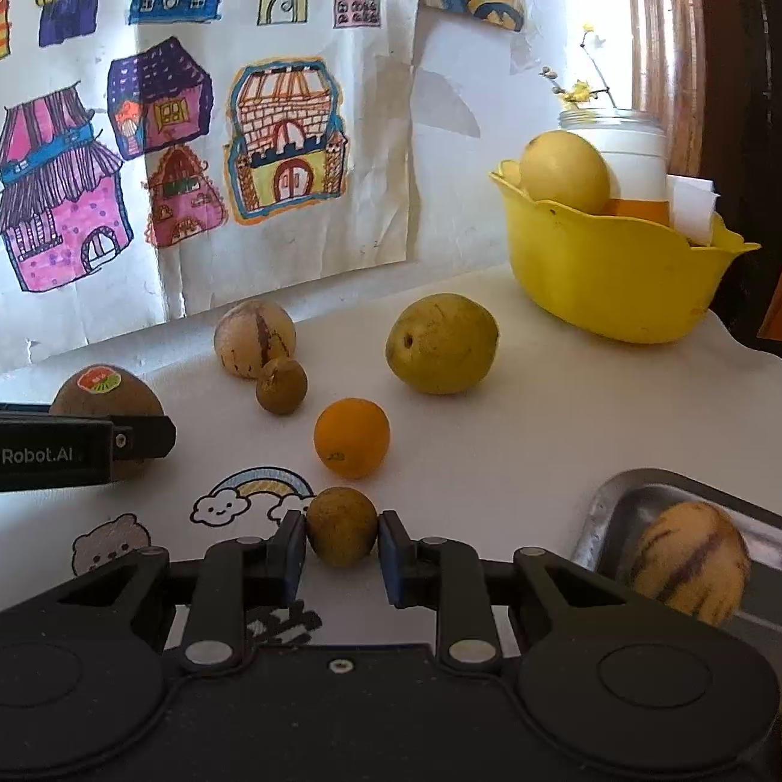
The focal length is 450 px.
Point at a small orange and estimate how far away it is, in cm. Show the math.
Pixel: (351, 435)
Edges: (341, 476), (361, 399)
Span in pixels = √((361 - 341)² + (476 - 399)²) = 80 px
True span ≈ 3.4 cm
Distance from the camera = focal length × true span / span in pixels = 450 × 3.4 / 80 = 19.1 cm
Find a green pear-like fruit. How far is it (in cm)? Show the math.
Pixel: (441, 346)
Edges: (396, 321), (490, 368)
Span in pixels = √((490 - 396)² + (368 - 321)²) = 105 px
True span ≈ 5.3 cm
Distance from the camera = focal length × true span / span in pixels = 450 × 5.3 / 105 = 22.7 cm
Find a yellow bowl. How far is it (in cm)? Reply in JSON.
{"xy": [622, 278], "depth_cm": 22.4}
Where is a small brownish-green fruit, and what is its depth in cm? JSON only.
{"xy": [341, 517], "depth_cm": 13.4}
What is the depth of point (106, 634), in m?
0.055
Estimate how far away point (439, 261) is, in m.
0.350
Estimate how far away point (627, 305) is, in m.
0.238
